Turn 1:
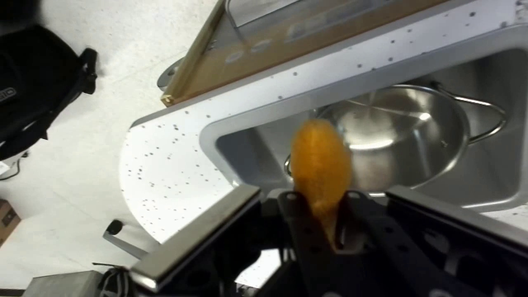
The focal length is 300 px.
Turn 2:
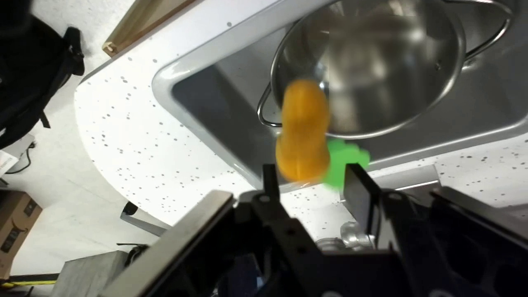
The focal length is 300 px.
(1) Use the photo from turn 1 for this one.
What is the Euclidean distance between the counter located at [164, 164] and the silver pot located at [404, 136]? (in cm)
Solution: 22.9cm
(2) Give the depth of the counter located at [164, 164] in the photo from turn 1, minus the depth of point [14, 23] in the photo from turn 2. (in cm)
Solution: -45.3cm
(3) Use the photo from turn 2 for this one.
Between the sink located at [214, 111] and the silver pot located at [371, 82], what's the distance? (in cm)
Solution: 14.0cm
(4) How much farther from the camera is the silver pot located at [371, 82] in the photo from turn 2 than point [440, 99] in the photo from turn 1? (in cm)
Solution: 3.4cm
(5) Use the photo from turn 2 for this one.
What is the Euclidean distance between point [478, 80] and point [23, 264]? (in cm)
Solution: 332.2cm
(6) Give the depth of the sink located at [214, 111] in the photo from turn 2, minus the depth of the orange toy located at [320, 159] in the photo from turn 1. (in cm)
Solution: 14.6cm
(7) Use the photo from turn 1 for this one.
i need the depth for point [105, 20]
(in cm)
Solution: 78.9cm
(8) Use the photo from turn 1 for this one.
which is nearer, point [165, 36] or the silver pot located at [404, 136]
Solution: the silver pot located at [404, 136]
